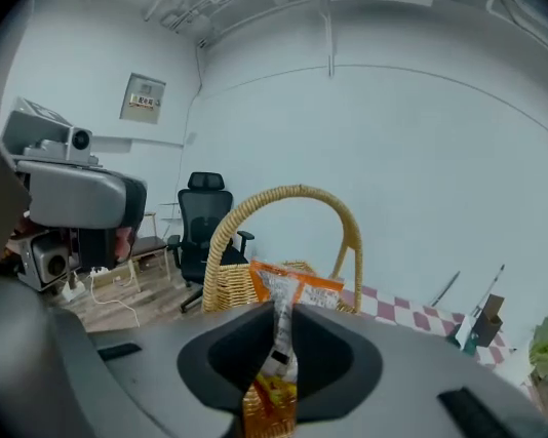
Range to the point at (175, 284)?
140cm
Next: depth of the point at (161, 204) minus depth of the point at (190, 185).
42cm
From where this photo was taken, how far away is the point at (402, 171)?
76cm
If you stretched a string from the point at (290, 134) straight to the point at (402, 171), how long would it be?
83cm
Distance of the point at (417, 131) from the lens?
66cm
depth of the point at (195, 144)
174cm
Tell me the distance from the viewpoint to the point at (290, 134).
111cm
